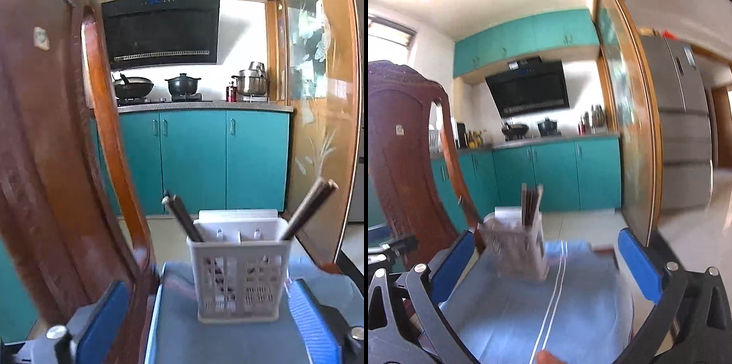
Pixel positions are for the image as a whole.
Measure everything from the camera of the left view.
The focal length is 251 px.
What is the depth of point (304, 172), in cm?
145.4
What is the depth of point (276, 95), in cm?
178.2
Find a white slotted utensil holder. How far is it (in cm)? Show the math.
Location: (239, 279)
Endpoints: (192, 267), (287, 265)
Size in the image = √((287 − 192)² + (267 − 265)²) = 95 px
Physical size ≈ 13.4 cm
Depth = focal length × physical size / size in the image = 251 × 13.4 / 95 = 35.4 cm
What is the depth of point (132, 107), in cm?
144.4
